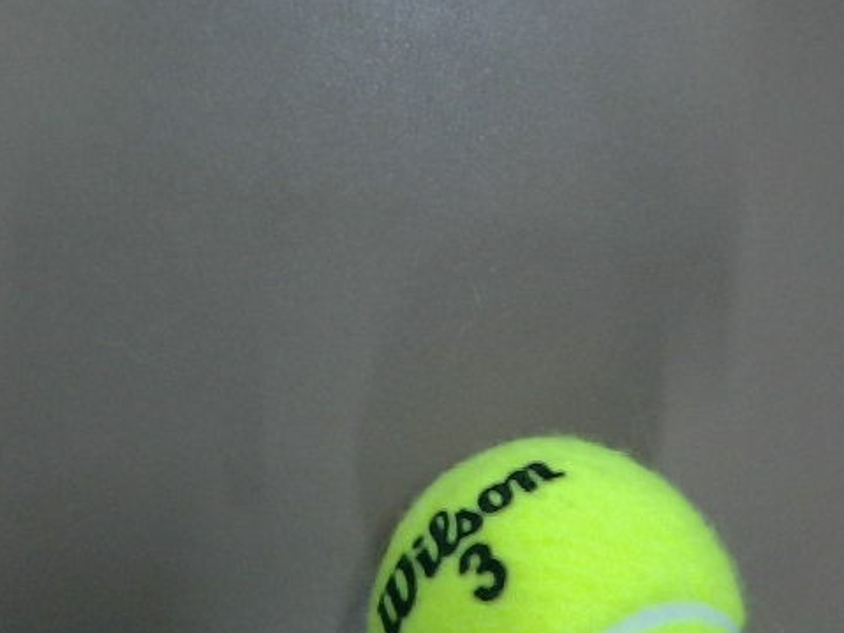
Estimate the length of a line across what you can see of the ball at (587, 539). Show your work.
True span ~ 6.3 cm
Endpoints: (392, 539), (718, 539)
Span in the image = 718 - 392 = 326 px
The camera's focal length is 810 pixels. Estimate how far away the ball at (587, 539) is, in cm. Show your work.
Distance = focal length * true span / span in the image = 810 * 6.3 / 326 = 15.7 cm
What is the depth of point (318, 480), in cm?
18.5
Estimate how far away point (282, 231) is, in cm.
18.7
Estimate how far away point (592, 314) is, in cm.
19.7
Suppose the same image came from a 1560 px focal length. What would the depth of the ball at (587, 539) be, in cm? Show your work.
Distance = focal length * true span / span in the image = 1560 * 6.3 / 326 = 30.1 cm
